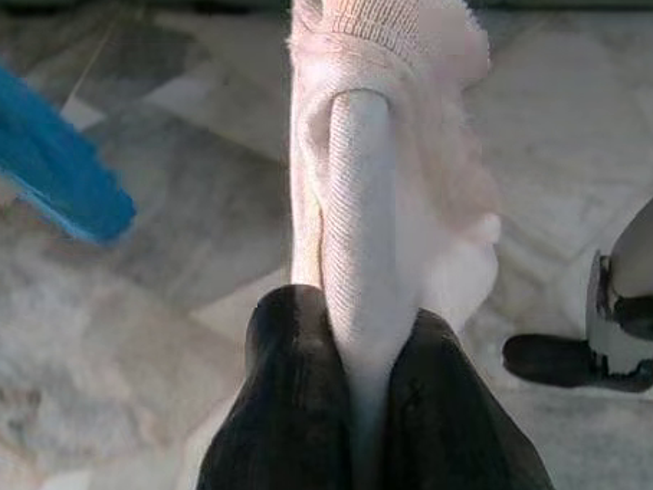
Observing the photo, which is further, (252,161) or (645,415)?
(252,161)

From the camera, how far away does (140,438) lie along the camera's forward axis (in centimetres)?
79.9

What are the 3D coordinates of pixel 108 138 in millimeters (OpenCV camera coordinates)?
(-390, -189, 1046)

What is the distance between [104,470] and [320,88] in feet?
2.75

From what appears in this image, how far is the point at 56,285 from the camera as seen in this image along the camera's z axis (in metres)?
0.92

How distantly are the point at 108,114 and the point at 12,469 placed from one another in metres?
0.62

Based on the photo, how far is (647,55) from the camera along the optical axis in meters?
1.01

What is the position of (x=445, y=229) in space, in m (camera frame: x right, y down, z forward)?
(0.023, -0.003, 0.115)

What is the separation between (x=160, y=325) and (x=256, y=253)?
0.18 meters

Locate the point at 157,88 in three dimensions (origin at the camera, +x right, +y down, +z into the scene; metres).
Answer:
(-0.313, -0.288, 1.089)

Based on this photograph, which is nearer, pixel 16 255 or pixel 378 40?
pixel 378 40

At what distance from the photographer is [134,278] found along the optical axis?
917 millimetres

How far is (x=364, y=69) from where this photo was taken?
7.5 centimetres

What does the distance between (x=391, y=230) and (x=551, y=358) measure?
2.466 ft

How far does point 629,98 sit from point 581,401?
515 mm

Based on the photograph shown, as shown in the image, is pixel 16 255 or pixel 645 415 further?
pixel 16 255

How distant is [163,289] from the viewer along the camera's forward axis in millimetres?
904

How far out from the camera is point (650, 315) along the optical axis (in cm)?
46.2

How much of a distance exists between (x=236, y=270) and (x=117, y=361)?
8.85 inches

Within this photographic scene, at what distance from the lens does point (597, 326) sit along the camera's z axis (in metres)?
0.55

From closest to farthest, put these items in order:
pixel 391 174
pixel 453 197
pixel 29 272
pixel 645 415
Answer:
pixel 391 174
pixel 453 197
pixel 645 415
pixel 29 272

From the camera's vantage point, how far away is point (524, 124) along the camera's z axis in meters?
0.97

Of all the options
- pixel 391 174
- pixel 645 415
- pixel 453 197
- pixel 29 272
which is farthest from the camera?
pixel 29 272
